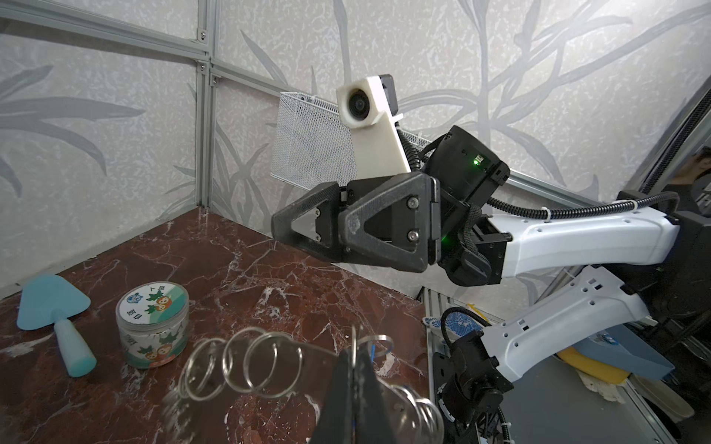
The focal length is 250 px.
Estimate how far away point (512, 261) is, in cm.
27.9
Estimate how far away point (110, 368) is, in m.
0.358
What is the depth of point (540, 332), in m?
0.350
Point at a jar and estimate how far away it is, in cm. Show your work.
Pixel: (152, 309)
Endpoints: (147, 284), (163, 363)
Size in pixels = √((163 − 147)² + (363 − 284)²) = 81 px
Physical size ≈ 11.4 cm
Depth = focal length × physical size ÷ size in pixels = 250 × 11.4 ÷ 81 = 35.2 cm
